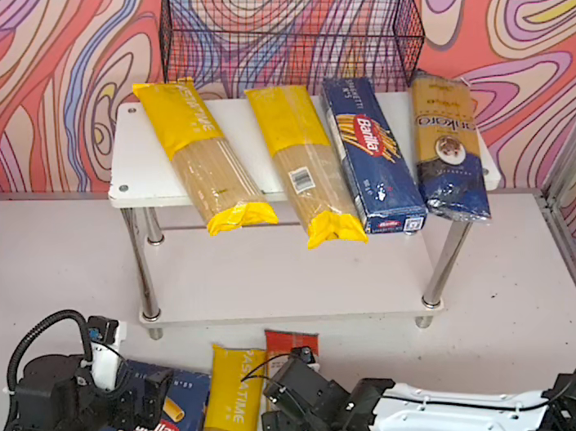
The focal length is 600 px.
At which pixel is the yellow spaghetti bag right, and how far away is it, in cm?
(312, 177), 72.4 cm
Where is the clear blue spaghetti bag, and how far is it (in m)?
(448, 158), 0.755 m
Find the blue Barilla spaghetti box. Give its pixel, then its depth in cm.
(391, 205), 69.3 cm
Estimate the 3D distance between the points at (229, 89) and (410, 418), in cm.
71.0
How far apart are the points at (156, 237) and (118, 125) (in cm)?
27.4
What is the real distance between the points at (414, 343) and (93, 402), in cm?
56.0
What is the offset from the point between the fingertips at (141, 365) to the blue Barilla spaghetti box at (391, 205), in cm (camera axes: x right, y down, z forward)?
31.5, -21.4, -15.2
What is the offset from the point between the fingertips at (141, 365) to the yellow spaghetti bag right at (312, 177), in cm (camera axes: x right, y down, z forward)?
22.7, -25.0, -12.1
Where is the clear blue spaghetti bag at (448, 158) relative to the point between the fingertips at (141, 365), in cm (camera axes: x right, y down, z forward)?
40.3, -27.8, -8.9
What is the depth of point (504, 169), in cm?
125.0
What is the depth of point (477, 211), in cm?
70.5
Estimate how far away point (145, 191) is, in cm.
75.4
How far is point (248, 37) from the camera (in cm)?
102.9
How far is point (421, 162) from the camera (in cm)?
76.5
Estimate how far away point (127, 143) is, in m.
0.823
